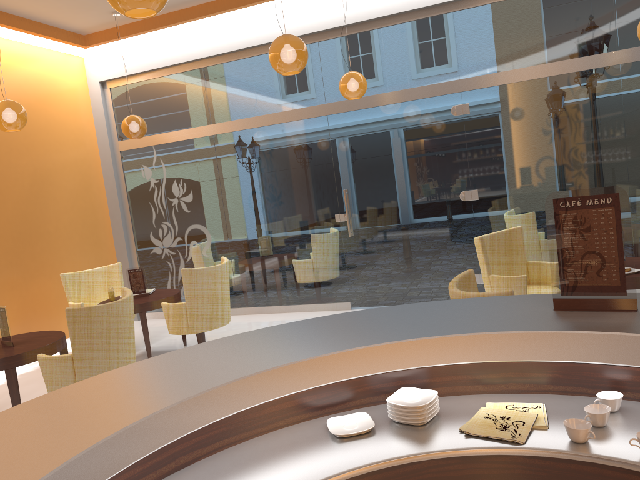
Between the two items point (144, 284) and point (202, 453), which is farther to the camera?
point (144, 284)

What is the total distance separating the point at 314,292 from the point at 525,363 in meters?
5.45

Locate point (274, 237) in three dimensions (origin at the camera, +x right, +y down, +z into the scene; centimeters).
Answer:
(-61, -3, 741)

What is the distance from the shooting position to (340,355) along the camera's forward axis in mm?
1793

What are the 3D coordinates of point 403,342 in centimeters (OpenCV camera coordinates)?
(27, 34, 182)

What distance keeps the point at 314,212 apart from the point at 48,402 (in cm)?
563

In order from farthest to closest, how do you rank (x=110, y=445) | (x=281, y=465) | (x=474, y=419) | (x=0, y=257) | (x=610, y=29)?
(x=0, y=257), (x=610, y=29), (x=474, y=419), (x=281, y=465), (x=110, y=445)

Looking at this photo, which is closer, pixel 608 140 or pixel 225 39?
pixel 608 140

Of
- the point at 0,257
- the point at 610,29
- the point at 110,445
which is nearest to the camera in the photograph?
the point at 110,445

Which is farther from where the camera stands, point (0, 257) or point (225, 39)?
point (225, 39)

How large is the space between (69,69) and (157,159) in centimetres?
169

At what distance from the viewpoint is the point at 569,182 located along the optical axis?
6148 millimetres

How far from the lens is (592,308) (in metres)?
1.89

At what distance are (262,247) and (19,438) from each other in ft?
20.0

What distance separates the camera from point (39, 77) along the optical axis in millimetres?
7135

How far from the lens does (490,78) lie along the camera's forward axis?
20.5 feet

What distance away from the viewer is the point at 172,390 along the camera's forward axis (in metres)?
1.62

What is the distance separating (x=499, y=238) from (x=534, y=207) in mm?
1303

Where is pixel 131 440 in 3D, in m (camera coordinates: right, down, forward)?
(-0.48, 0.51, 1.40)

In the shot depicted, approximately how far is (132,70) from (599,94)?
5.90 meters

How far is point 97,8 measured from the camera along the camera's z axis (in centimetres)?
643

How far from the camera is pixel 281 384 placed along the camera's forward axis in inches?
67.9

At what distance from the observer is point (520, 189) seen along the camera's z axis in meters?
6.32
